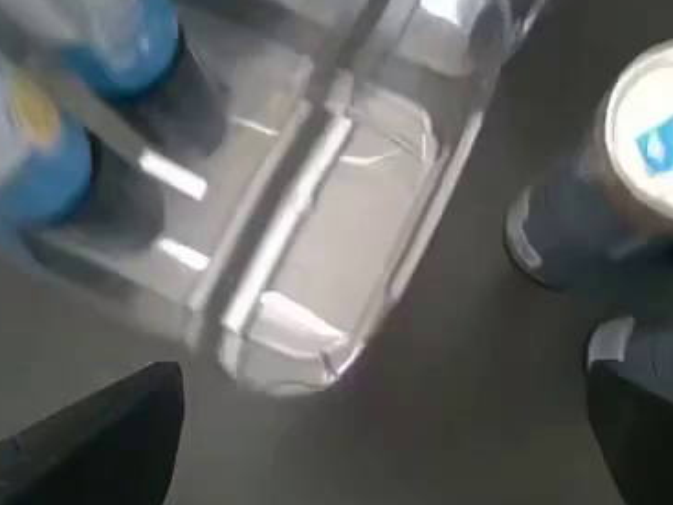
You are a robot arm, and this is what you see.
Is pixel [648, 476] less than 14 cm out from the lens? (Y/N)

Y

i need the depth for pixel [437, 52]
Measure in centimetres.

Roughly 31.7 cm.

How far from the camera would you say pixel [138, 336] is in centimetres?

Close to 30.0 cm.

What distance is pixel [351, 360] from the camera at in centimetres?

I'd estimate 29.3 cm.

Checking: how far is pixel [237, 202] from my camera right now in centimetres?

It's roughly 30.9 cm from the lens.

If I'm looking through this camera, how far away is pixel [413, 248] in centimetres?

Pixel [413, 248] sits about 30.1 cm away.

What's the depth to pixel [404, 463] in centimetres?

That's 28.4 cm.

